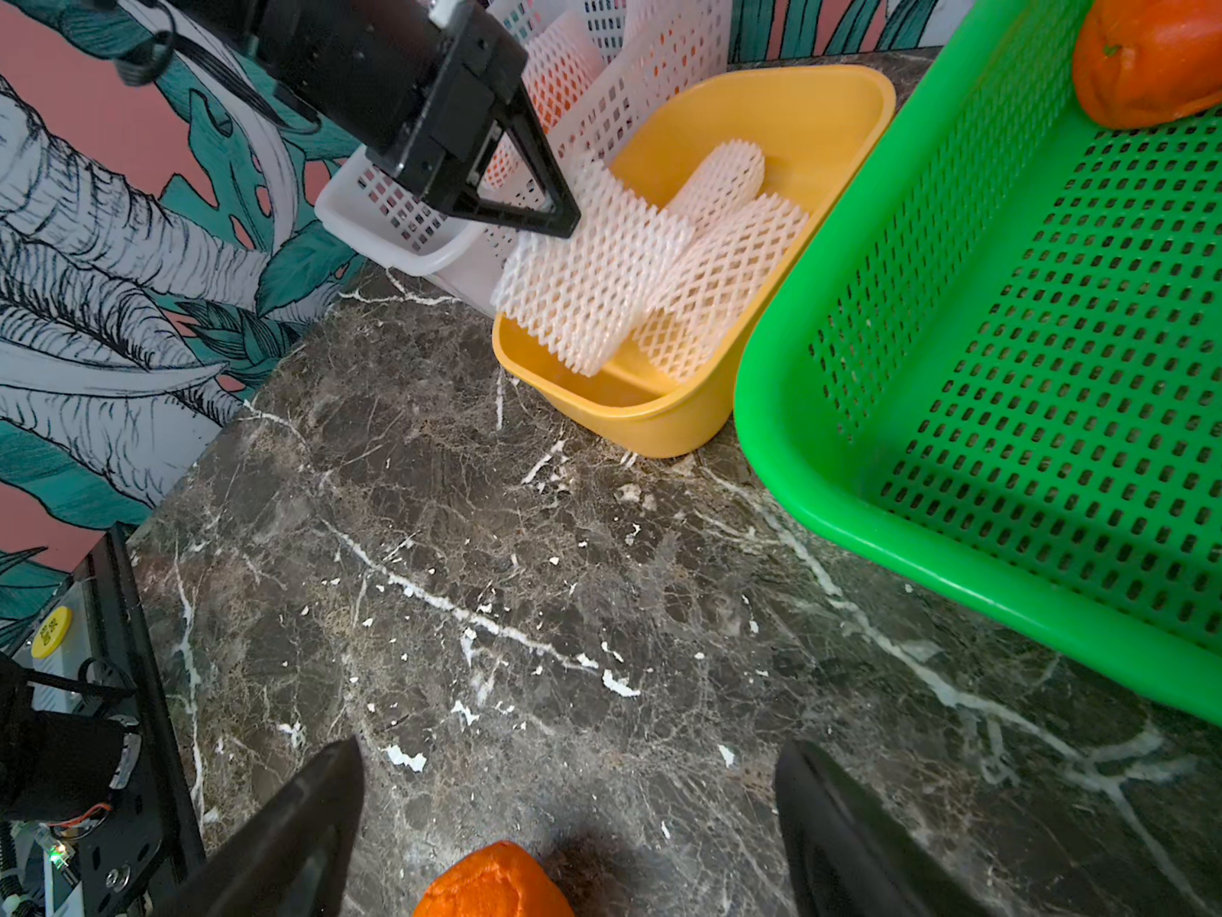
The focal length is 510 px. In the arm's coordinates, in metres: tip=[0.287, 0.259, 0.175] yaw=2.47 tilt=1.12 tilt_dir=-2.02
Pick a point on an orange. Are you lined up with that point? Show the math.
Orange: pixel (496, 883)
Spot straight below the gripper: (728, 817)
Offset right in the picture ≈ -0.081 m
Offset up in the picture ≈ -0.021 m
Picture right, in the arm's axes = (cos(yaw), sin(yaw)) = (cos(2.47), sin(2.47)) = (-0.783, 0.622)
Picture up, in the arm's axes = (-sin(yaw), cos(yaw)) = (-0.622, -0.783)
Move = offset right × picture right + offset up × picture up = -0.081 × (-0.783, 0.622) + (-0.021) × (-0.622, -0.783) = (0.076, -0.034) m
Goal = tip + move = (0.287, 0.259) + (0.076, -0.034) = (0.363, 0.225) m
Distance to move = √(0.076² + (-0.034)²) = 0.083 m
Lined up (within 0.02 m)? 0.083 ≥ 0.02, so no
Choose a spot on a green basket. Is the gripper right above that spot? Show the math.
Green basket: pixel (1021, 396)
Spot straight below the gripper: (728, 817)
Offset right in the picture ≈ 0.159 m
Offset up in the picture ≈ 0.149 m
Picture right, in the arm's axes = (cos(yaw), sin(yaw)) = (cos(2.47), sin(2.47)) = (-0.783, 0.622)
Picture up, in the arm's axes = (-sin(yaw), cos(yaw)) = (-0.622, -0.783)
Move = offset right × picture right + offset up × picture up = 0.159 × (-0.783, 0.622) + 0.149 × (-0.622, -0.783) = (-0.217, -0.018) m
Goal = tip + move = (0.287, 0.259) + (-0.217, -0.018) = (0.070, 0.241) m
Distance to move = √((-0.217)² + (-0.018)²) = 0.218 m
Lined up (within 0.02 m)? 0.218 ≥ 0.02, so no
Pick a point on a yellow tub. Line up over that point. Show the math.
Yellow tub: pixel (812, 112)
Spot straight below the gripper: (728, 817)
Offset right in the picture ≈ 0.122 m
Offset up in the picture ≈ 0.346 m
Picture right, in the arm's axes = (cos(yaw), sin(yaw)) = (cos(2.47), sin(2.47)) = (-0.783, 0.622)
Picture up, in the arm's axes = (-sin(yaw), cos(yaw)) = (-0.622, -0.783)
Move = offset right × picture right + offset up × picture up = 0.122 × (-0.783, 0.622) + 0.346 × (-0.622, -0.783) = (-0.311, -0.195) m
Goal = tip + move = (0.287, 0.259) + (-0.311, -0.195) = (-0.024, 0.064) m
Distance to move = √((-0.311)² + (-0.195)²) = 0.367 m
Lined up to begin with (within 0.02 m)? 0.367 ≥ 0.02, so no
